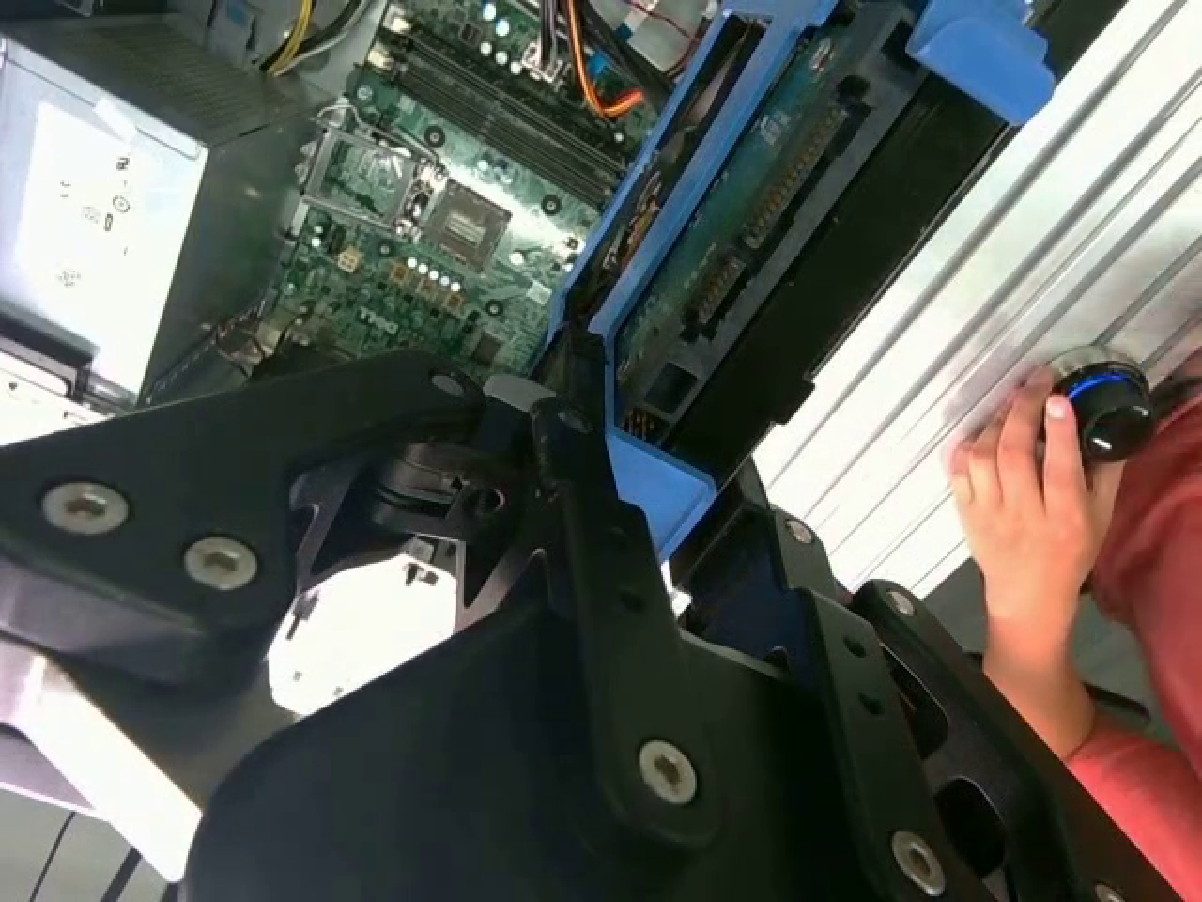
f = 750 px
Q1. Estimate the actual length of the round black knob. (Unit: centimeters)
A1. 7.5

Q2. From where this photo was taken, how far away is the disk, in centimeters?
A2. 11.6

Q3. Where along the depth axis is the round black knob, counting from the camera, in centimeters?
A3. 45.7

